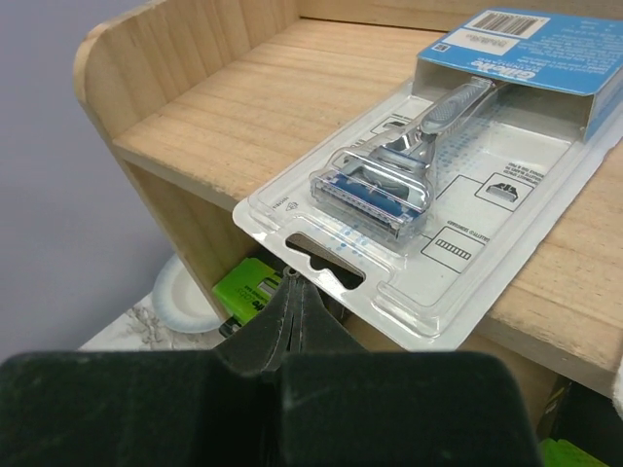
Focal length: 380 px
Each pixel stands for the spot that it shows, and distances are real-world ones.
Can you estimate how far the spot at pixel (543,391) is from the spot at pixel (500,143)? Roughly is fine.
The Euclidean distance from the spot at pixel (500,143) to the spot at pixel (543,391) measures 226 mm.
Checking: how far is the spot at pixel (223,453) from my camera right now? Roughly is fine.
The estimated depth of the spot at pixel (223,453) from the camera is 43 mm.
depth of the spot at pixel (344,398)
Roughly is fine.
The photo places the spot at pixel (344,398) at a depth of 31 mm.
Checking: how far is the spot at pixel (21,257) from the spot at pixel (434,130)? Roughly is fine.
The spot at pixel (21,257) and the spot at pixel (434,130) sit about 626 mm from each other.
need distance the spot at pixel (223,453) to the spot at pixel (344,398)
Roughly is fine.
The straight-line distance between the spot at pixel (223,453) and the spot at pixel (344,398) is 21 mm.
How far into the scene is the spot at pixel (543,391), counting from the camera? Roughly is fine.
As far as I can tell, the spot at pixel (543,391) is 292 mm from the camera.
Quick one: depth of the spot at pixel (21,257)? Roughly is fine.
The distance from the camera to the spot at pixel (21,257) comes out to 552 mm.
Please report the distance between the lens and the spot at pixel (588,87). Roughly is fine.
The photo places the spot at pixel (588,87) at a depth of 146 mm.
